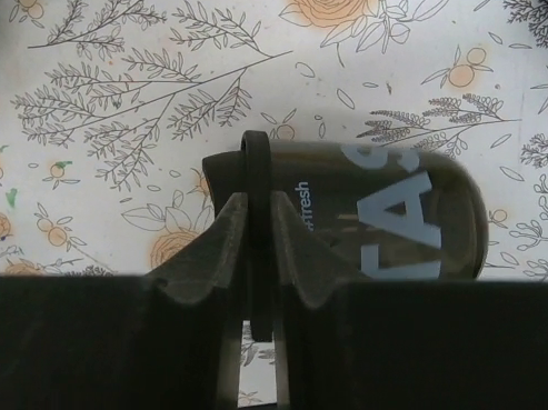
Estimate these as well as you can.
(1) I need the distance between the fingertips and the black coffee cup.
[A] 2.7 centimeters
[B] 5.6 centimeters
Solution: B
